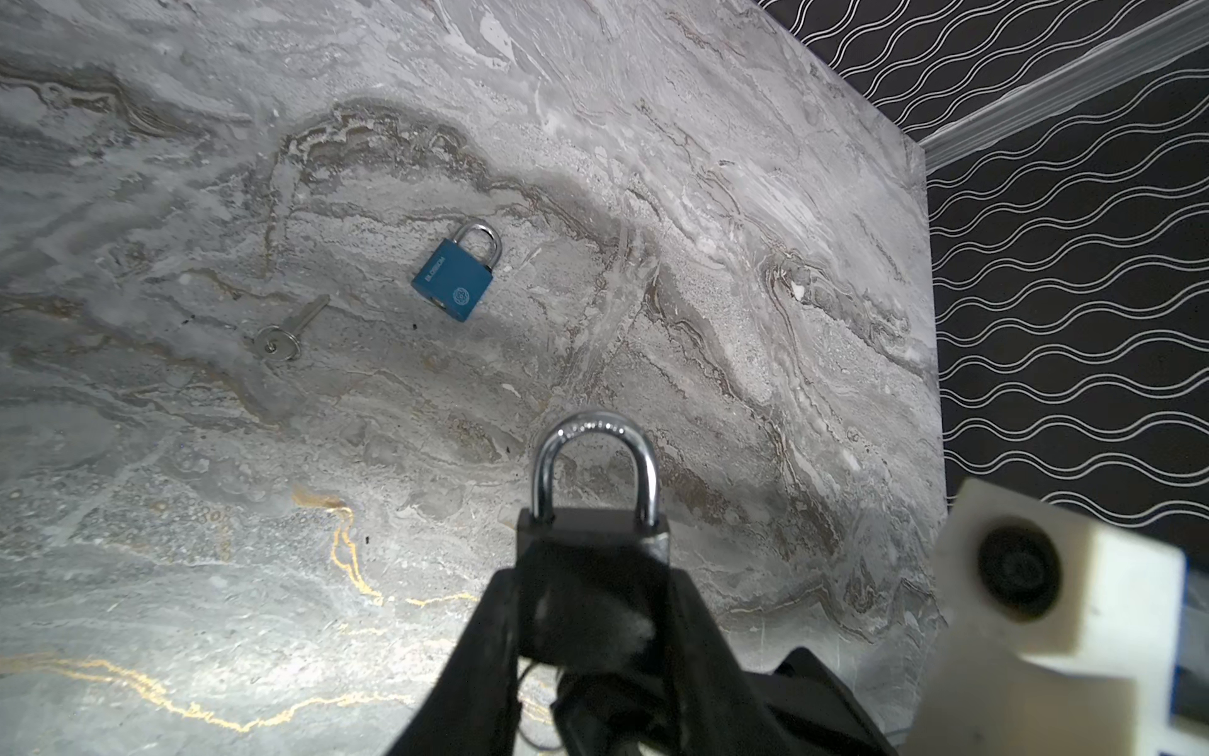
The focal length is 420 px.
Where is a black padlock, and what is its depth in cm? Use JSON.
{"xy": [589, 555], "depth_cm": 8.4}
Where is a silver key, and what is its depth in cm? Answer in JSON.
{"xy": [274, 342], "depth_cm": 22.4}
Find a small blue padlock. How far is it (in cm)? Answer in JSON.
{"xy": [451, 279], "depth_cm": 26.0}
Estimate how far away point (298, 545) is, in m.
0.218
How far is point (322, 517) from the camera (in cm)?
22.4
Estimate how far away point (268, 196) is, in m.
0.232
